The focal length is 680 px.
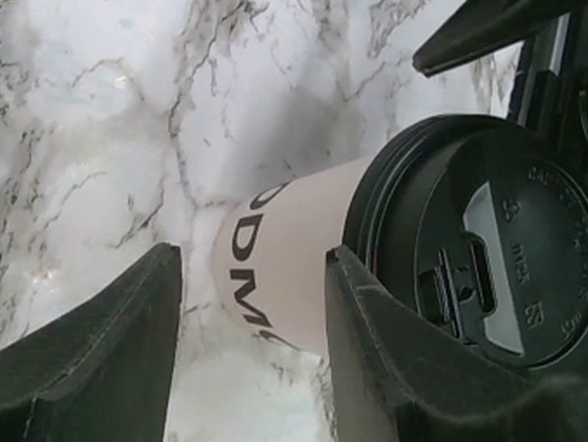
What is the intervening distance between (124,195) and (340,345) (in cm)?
15.8

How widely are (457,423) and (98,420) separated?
5.3 centimetres

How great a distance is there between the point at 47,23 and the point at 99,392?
18.8cm

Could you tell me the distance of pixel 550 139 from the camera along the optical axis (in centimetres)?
44.1

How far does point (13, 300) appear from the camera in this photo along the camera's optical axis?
0.22 metres

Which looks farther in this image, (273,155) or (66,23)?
(273,155)

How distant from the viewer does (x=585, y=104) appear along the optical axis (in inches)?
17.88

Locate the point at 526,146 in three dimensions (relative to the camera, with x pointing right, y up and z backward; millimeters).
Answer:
(67, 22, -197)

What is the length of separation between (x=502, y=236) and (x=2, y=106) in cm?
16.5

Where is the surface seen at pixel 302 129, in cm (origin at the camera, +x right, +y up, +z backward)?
(0.4, 4.2, -30.9)

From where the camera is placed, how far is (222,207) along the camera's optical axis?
27.9 centimetres

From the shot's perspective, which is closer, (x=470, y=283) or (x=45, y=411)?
(x=45, y=411)

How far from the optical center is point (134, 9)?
0.844 ft

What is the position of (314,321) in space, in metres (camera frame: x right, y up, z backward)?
(0.006, -0.031, -0.211)

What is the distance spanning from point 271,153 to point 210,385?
10.0 cm

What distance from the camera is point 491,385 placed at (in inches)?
2.98

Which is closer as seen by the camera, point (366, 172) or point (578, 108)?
point (366, 172)

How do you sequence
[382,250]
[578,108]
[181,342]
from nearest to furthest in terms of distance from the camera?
[382,250] < [181,342] < [578,108]

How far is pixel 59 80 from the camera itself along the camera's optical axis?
23.7cm

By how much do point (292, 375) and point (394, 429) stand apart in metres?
0.24

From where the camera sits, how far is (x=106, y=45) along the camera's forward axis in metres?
0.25

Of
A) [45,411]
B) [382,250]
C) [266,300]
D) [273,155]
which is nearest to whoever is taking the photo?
[45,411]

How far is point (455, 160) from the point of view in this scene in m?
0.18
